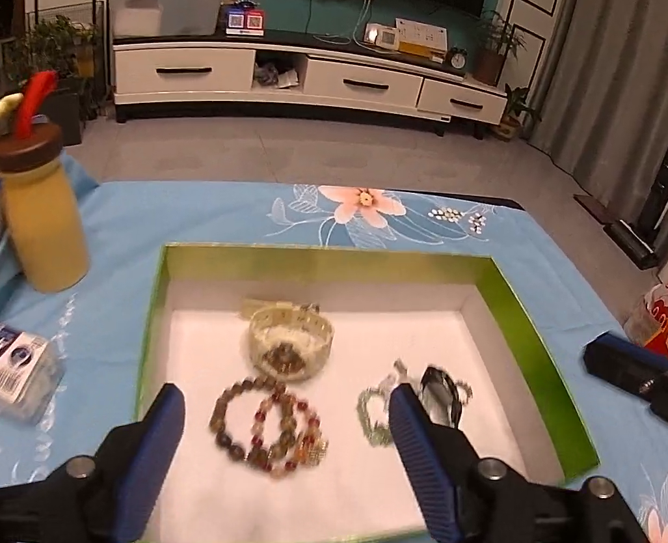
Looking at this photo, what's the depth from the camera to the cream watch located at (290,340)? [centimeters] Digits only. 26.8
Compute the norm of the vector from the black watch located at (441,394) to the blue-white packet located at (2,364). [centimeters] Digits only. 33.5
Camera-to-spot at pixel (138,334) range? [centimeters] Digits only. 28.8
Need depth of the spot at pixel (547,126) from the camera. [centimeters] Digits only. 239.3
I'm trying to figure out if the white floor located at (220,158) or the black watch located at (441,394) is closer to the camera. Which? black watch
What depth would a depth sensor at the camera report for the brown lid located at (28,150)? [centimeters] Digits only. 21.6
